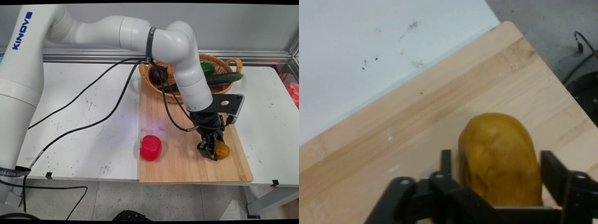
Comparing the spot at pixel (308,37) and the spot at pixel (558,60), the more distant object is the spot at pixel (558,60).
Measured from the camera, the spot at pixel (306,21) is 299 mm away.
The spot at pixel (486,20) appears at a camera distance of 292 mm.
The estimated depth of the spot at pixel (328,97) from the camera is 276 mm.
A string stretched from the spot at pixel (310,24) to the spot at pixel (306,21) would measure 6 mm.
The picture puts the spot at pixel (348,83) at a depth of 279 mm.
